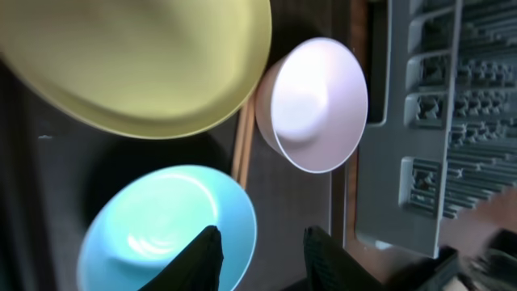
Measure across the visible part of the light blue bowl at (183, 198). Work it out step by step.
Actual size ≈ 11.4 cm
Edge pixels: (89, 228), (256, 228)
Apparent size = 256 - 89 = 167 px
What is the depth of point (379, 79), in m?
0.31
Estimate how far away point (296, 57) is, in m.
0.24
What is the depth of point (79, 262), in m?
0.15
